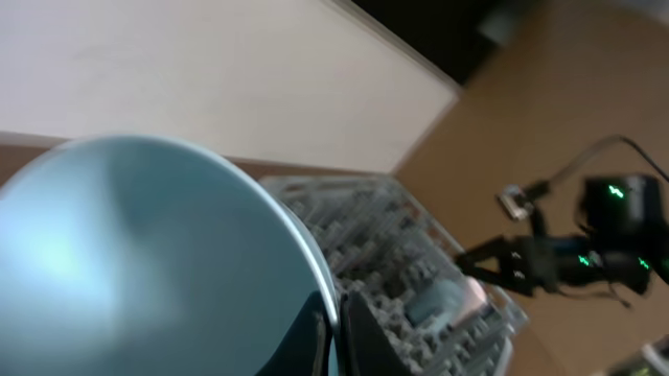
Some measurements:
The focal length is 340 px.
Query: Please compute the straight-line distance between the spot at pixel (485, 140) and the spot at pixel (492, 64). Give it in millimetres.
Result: 227 mm
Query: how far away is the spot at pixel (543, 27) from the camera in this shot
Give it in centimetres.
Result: 93 cm
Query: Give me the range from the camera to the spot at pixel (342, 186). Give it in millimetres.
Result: 783 mm
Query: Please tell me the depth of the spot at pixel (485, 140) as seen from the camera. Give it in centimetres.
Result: 103 cm
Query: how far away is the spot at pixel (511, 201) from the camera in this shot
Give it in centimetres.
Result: 43 cm
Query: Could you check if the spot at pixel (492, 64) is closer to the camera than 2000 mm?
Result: Yes
